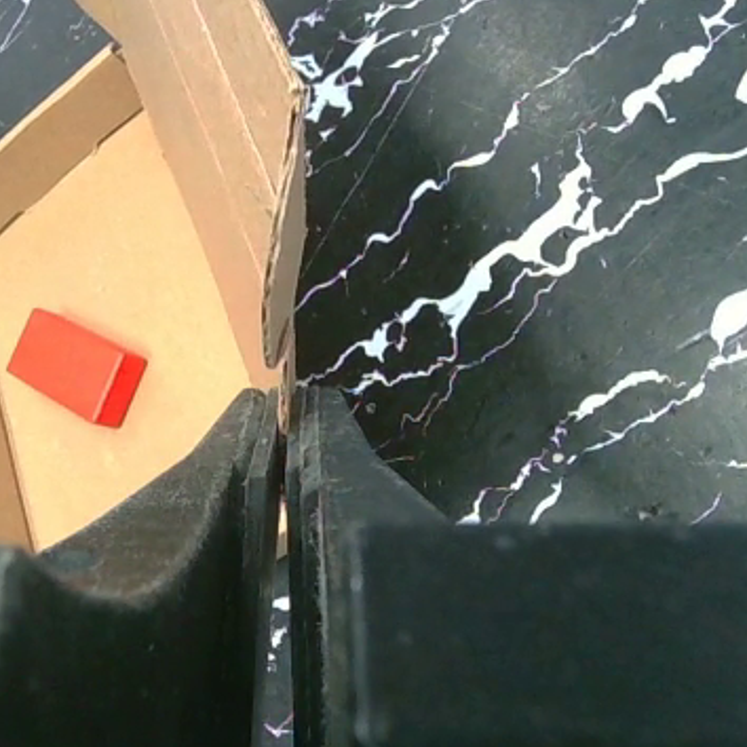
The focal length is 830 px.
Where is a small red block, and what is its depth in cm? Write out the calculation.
Pixel: (72, 366)
Edge pixels: (59, 402), (94, 333)
Apparent size = √((94 − 59)² + (402 − 333)²) = 77 px
Real size ≈ 3.0 cm
Distance = focal length × real size ÷ apparent size = 830 × 3.0 ÷ 77 = 32.3 cm
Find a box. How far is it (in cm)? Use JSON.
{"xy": [140, 209], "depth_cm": 33.9}
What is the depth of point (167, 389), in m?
0.310
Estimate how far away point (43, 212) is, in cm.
36.9
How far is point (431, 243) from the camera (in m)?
0.270
